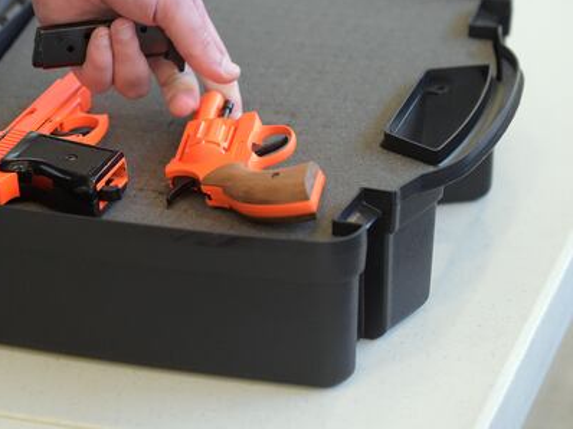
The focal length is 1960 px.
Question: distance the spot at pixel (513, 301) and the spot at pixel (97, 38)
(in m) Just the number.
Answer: 0.33

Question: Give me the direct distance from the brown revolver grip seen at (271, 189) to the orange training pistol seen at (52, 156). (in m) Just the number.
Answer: 0.15

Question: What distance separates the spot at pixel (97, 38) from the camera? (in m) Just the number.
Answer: 1.33

